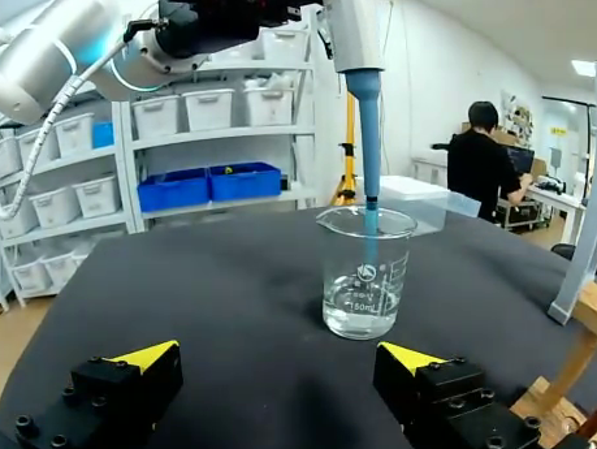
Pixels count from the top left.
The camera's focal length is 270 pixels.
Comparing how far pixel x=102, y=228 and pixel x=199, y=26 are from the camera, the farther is pixel x=102, y=228.
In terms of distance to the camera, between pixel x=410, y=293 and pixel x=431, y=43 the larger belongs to pixel x=431, y=43.
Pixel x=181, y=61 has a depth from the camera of 22.9 cm.
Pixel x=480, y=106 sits 124.7 cm from the camera.
